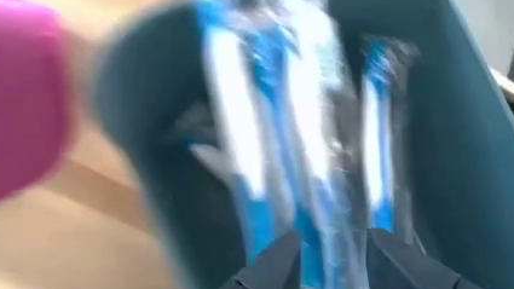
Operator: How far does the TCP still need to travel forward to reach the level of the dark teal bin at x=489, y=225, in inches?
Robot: 2.4 inches
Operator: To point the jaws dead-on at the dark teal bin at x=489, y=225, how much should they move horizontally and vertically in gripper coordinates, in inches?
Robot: 2.9 inches to the right; 1.1 inches down
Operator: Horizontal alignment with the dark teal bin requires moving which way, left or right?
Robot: Right
